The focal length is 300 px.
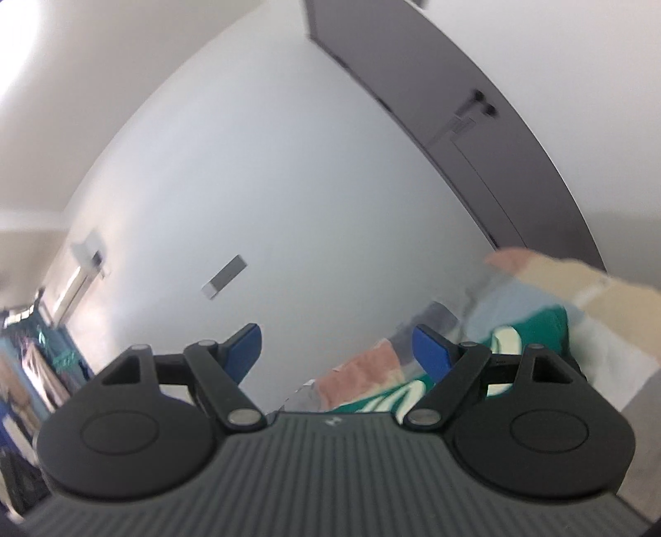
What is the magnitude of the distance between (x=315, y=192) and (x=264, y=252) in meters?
0.461

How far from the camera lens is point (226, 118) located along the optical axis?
1.726m

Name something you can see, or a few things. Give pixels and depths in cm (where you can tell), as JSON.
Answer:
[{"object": "wall", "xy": [248, 186], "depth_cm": 175.9}, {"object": "blurred clothes rail", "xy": [25, 372]}, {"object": "sweatshirt", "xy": [537, 327]}, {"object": "bed", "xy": [598, 297]}]

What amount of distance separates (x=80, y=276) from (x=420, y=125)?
2440mm

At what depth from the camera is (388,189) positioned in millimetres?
1746

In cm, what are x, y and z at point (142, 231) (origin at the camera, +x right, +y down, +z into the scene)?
(-129.6, -14.8, 177.4)

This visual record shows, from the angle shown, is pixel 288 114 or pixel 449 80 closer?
pixel 449 80

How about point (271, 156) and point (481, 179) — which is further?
point (271, 156)

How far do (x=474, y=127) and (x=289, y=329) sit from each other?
1.492 meters

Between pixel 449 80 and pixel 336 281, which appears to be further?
pixel 336 281

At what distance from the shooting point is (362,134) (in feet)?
5.659

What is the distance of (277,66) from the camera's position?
66.87 inches

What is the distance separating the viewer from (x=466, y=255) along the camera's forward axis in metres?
1.759

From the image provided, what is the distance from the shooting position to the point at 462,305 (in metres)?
0.528

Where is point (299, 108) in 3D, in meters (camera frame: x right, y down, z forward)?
(-0.209, -0.888, 1.720)

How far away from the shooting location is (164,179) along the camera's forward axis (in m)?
1.751

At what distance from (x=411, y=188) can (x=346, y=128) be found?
20.82 inches

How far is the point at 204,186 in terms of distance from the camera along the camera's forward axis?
5.769ft
